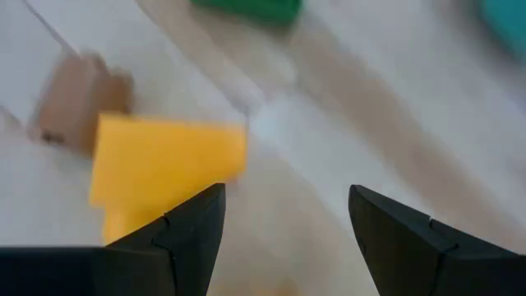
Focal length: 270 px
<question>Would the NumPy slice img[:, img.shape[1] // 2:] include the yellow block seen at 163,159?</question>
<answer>No.</answer>
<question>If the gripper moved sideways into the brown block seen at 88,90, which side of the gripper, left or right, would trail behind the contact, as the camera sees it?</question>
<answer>Right.</answer>
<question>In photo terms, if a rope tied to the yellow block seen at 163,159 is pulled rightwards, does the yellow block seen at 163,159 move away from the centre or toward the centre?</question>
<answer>Toward the centre.</answer>
